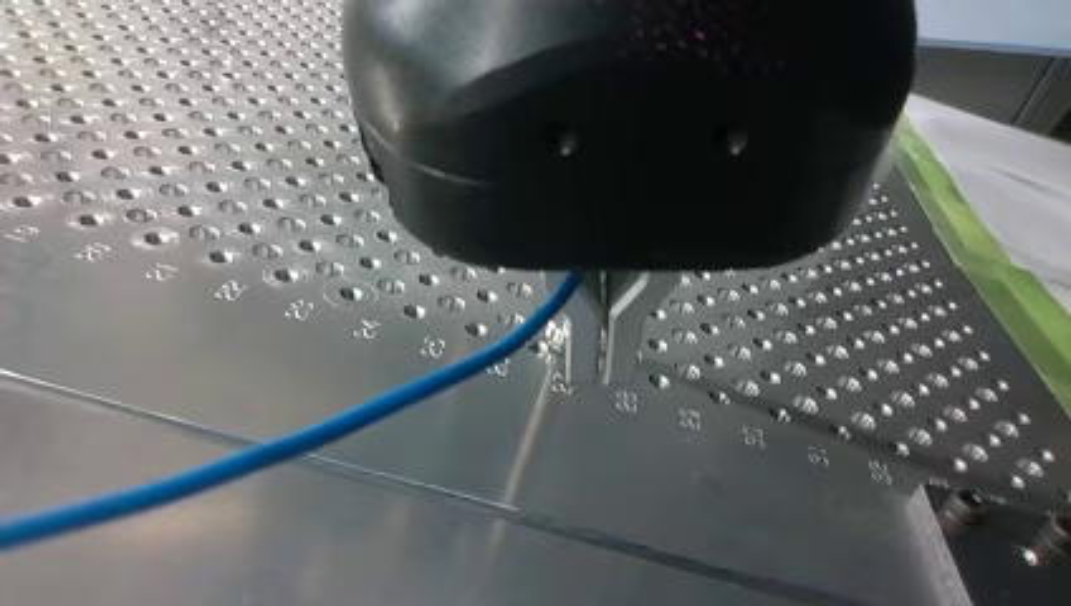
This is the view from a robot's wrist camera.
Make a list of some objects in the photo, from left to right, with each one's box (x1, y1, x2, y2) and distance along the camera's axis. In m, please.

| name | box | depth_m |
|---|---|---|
| green tape strip | [897, 119, 1071, 412] | 0.360 |
| metal bolt | [940, 490, 988, 533] | 0.215 |

